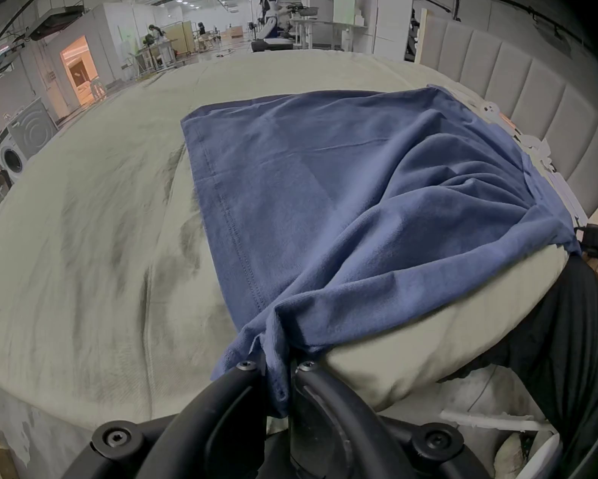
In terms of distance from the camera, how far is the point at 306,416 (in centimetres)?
6.4

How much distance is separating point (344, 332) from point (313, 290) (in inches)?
1.06

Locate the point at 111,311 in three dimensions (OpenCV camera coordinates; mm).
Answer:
(-119, 44, 97)

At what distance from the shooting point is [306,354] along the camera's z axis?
0.314 ft

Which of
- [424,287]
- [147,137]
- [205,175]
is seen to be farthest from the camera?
[147,137]

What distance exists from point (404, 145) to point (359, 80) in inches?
13.14

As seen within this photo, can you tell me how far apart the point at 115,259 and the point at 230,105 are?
23.8cm

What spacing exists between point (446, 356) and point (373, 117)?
0.288 meters

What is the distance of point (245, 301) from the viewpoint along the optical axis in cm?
11.1

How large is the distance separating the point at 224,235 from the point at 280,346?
0.259 ft

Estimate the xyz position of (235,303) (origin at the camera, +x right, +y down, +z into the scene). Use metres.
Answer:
(-0.034, 0.034, 0.109)

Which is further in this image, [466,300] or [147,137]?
[147,137]

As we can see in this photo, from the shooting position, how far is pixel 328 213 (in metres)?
0.150

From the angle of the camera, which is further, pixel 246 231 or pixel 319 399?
pixel 246 231

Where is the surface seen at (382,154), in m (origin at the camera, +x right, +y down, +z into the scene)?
(0.080, -0.081, 0.188)

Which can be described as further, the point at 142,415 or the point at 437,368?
the point at 437,368

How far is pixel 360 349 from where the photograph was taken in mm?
99

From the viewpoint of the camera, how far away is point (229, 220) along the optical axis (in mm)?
140

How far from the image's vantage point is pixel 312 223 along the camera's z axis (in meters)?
0.145

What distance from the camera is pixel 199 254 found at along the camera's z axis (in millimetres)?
125

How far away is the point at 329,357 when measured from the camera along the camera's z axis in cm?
9.7

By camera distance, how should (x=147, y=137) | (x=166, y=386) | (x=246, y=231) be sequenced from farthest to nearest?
(x=147, y=137)
(x=246, y=231)
(x=166, y=386)

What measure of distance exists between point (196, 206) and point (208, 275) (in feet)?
0.202
